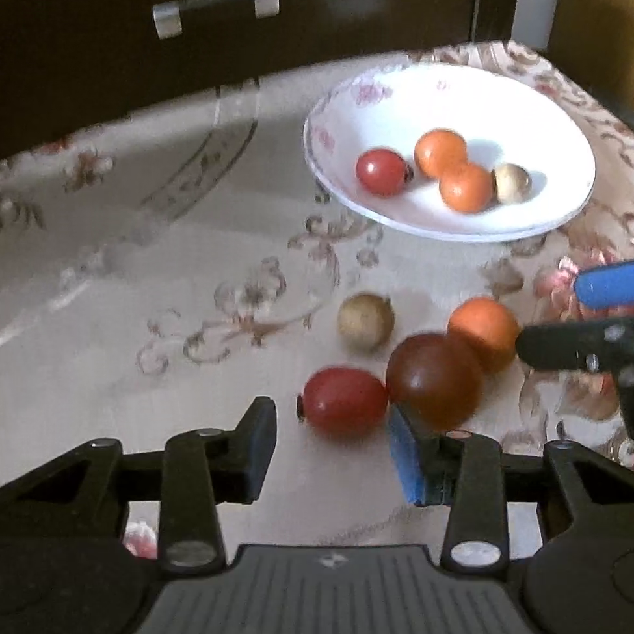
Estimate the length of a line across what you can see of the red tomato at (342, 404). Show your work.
Real span ≈ 3.3 cm
Edge pixels: (334, 442), (351, 367)
Span in the image = √((351 − 334)² + (442 − 367)²) = 77 px
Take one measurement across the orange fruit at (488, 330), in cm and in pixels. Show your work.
Real span ≈ 3.3 cm
Edge pixels: (463, 302), (512, 358)
Span in the image = √((512 − 463)² + (358 − 302)²) = 74 px
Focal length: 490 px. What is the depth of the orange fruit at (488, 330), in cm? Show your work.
Depth = focal length × real span / span in the image = 490 × 3.3 / 74 = 21.9 cm
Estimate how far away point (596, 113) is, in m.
0.354
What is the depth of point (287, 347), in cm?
23.4
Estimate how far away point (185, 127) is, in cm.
33.7
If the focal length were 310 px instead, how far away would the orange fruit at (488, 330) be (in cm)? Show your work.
Depth = focal length × real span / span in the image = 310 × 3.3 / 74 = 13.8 cm
